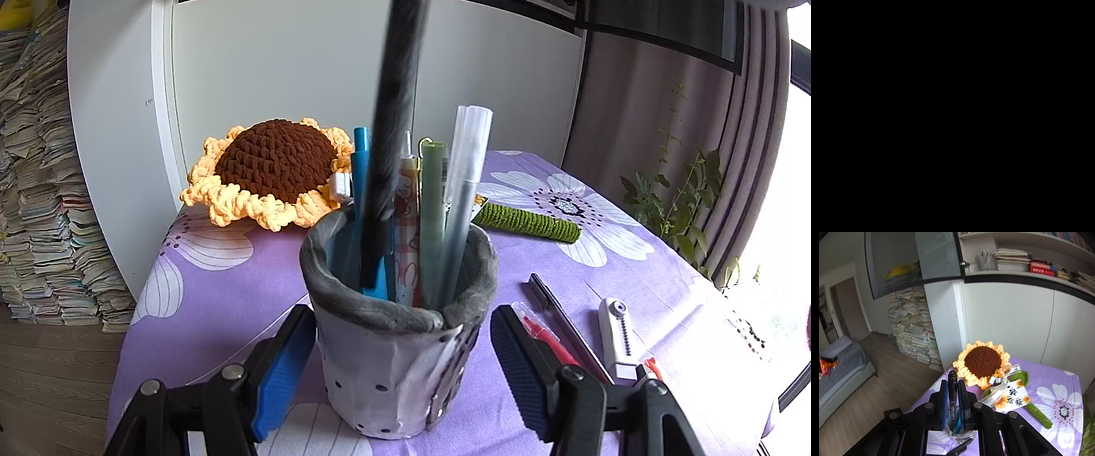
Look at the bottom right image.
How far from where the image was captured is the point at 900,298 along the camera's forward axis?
104.1 cm

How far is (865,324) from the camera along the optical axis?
2.765m

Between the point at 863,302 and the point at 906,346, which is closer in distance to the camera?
the point at 906,346

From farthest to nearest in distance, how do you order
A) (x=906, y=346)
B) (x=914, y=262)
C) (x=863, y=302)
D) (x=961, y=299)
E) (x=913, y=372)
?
1. (x=863, y=302)
2. (x=906, y=346)
3. (x=913, y=372)
4. (x=961, y=299)
5. (x=914, y=262)

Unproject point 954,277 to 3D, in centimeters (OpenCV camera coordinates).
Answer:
(-1.0, -34.6, 53.3)

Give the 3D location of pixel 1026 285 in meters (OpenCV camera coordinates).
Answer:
(0.344, -0.297, 0.442)

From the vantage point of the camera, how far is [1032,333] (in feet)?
1.781

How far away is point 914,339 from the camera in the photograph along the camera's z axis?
1236 millimetres

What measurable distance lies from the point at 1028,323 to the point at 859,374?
1630 mm

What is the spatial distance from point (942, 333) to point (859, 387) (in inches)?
51.29

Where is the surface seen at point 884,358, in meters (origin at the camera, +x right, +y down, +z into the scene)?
(-1.148, 0.206, 1.557)

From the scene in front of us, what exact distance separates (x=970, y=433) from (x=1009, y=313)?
582 millimetres

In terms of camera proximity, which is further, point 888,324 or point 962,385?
point 888,324

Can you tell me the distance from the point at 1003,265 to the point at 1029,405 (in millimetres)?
653

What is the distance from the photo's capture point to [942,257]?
0.456 m

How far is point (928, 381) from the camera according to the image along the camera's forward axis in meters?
1.076

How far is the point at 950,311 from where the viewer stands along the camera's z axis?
68.9 cm

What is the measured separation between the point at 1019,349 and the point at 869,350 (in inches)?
99.39

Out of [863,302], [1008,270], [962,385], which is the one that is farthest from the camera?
[863,302]

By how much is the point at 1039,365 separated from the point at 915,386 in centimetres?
104.8

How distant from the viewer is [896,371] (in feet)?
4.076

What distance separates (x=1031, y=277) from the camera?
1.364 ft

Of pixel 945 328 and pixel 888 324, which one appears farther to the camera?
pixel 888 324
